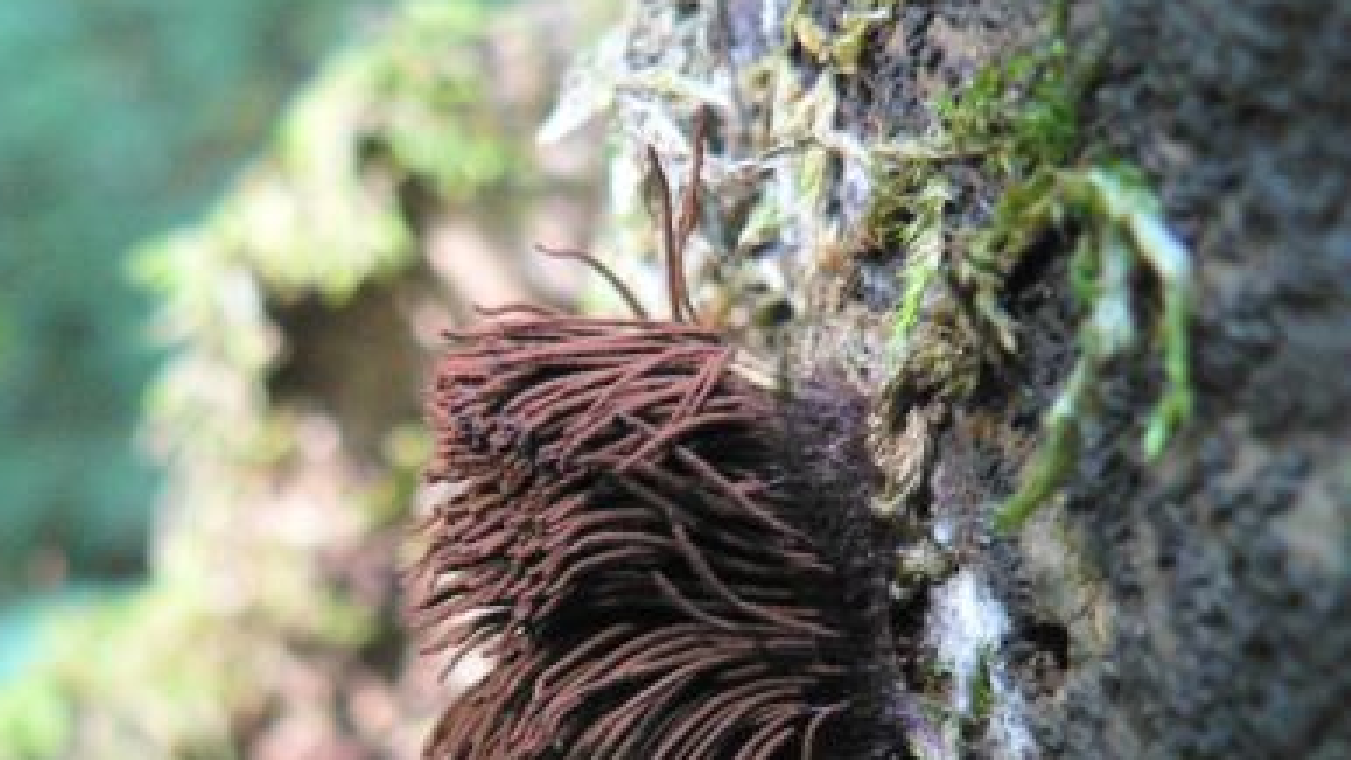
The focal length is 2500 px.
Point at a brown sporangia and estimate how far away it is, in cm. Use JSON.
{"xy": [642, 593], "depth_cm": 9.2}
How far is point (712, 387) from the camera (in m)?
0.09
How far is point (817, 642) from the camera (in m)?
0.09
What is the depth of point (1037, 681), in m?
0.09
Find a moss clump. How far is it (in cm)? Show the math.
Position in the image: (981, 257)
Edge pixels: (1023, 516), (1058, 5)
Apparent size = sqrt((1058 - 1023)^2 + (516 - 5)^2) = 512 px
True size: about 1.7 cm
Distance = focal length * true size / apparent size = 2500 * 1.7 / 512 = 8.3 cm
